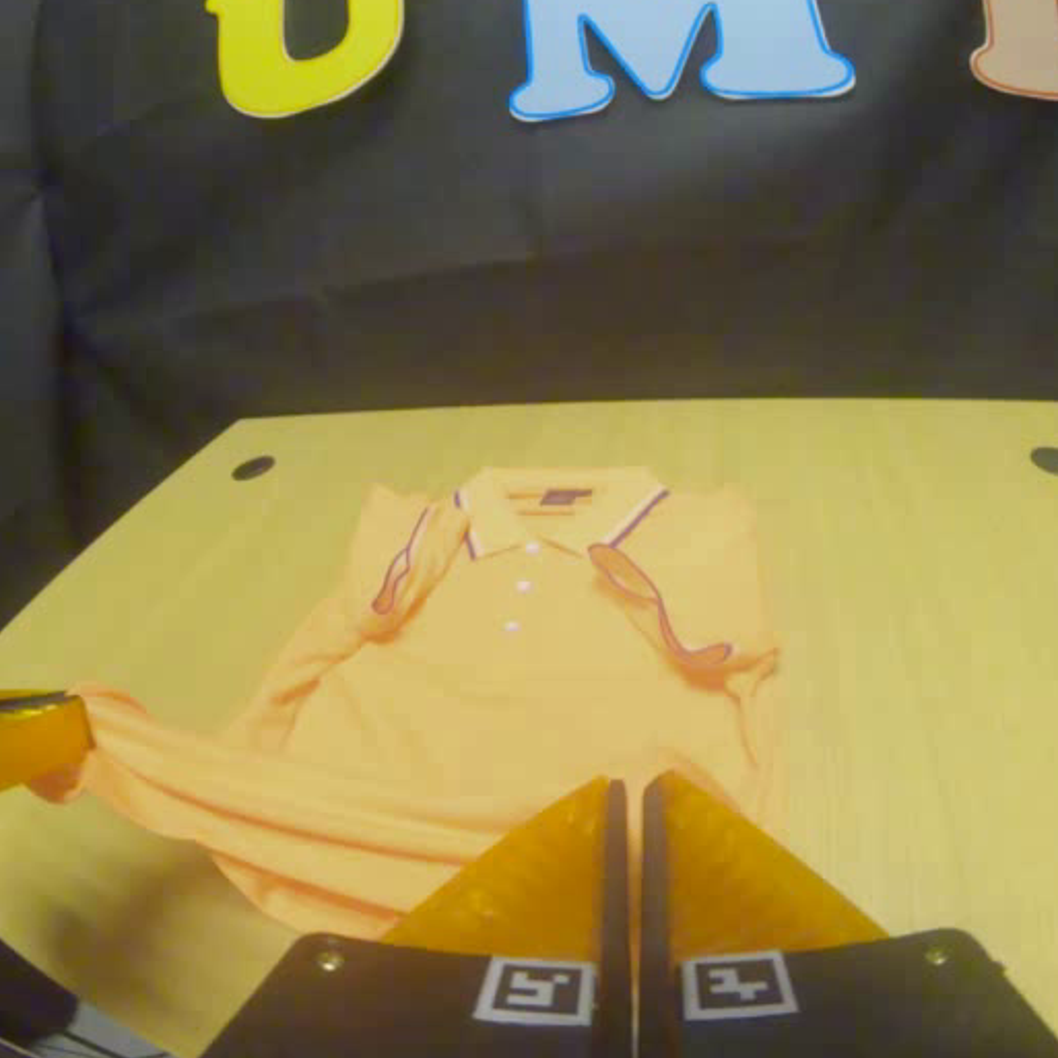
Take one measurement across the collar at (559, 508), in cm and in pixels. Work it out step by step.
Real span ≈ 15.1 cm
Edges: (467, 514), (655, 503)
Apparent span = sqrt((655 - 467)^2 + (514 - 503)^2) = 188 px
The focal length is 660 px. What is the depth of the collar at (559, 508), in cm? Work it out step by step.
Depth = focal length * real span / apparent span = 660 * 15.1 / 188 = 53.0 cm
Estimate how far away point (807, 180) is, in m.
0.556
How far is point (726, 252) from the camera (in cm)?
61.3
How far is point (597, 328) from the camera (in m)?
0.680
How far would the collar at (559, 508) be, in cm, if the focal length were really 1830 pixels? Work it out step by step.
Depth = focal length * real span / apparent span = 1830 * 15.1 / 188 = 147.0 cm
